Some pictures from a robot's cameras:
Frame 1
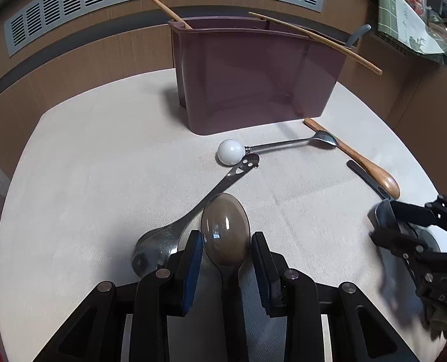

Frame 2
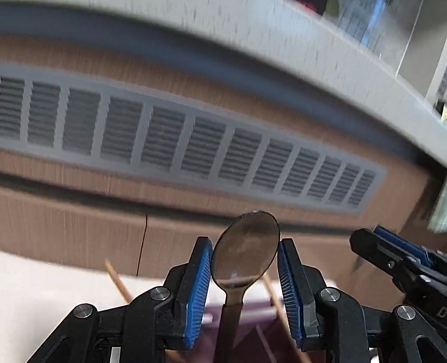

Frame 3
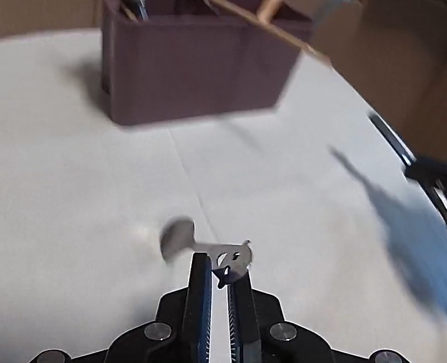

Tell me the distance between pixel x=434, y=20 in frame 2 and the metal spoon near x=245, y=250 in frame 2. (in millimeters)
About 1205 mm, straight-line.
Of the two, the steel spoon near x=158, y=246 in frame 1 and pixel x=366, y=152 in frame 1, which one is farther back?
Probably pixel x=366, y=152 in frame 1.
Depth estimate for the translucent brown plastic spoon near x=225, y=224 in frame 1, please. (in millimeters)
About 123 mm from the camera.
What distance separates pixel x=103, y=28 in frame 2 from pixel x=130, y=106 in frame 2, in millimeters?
About 68 mm.
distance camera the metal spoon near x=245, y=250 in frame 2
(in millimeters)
121 mm or so.
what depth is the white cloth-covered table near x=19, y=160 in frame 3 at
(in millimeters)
231 mm.
